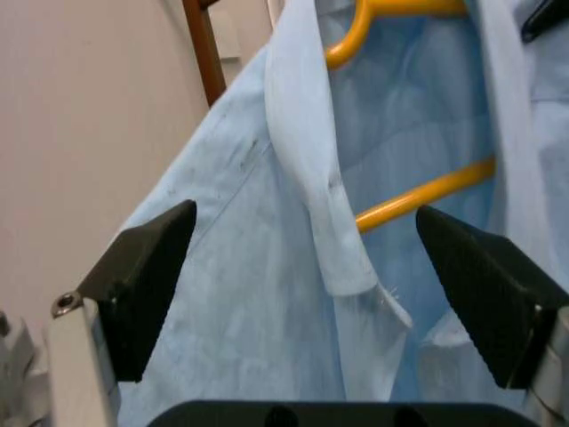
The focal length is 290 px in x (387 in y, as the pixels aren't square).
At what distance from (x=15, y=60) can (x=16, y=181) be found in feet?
0.469

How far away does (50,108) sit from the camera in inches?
18.28

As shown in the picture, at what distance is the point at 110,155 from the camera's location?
531 millimetres

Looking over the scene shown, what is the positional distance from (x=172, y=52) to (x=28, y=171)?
0.366 metres

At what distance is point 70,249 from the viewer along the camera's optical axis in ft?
1.507

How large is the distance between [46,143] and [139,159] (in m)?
0.150

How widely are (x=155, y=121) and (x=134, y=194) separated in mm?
137

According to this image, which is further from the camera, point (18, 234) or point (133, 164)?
point (133, 164)

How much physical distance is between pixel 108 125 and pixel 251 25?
57.7 cm

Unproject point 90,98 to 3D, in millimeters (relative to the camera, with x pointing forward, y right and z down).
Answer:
(517, -347, -159)

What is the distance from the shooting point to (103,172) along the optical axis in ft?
1.694

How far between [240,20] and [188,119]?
1.195 ft

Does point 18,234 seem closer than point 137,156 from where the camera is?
Yes

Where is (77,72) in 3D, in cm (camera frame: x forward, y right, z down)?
(50.6, -36.2, -19.0)

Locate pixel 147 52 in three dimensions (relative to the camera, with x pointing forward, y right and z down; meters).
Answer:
(0.624, -0.294, -0.268)

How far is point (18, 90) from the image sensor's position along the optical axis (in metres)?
0.435

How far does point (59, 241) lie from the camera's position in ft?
1.467

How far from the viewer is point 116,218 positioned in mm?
523

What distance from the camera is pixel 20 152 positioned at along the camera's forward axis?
42.5 cm

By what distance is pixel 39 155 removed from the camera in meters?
0.443
